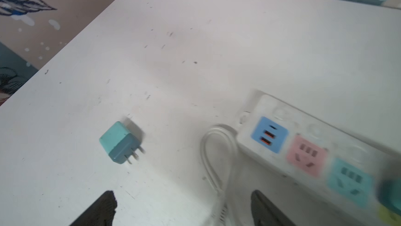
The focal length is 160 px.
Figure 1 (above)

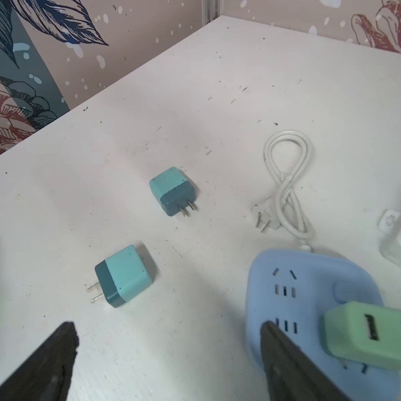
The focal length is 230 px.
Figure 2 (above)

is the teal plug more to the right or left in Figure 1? left
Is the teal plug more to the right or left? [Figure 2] left
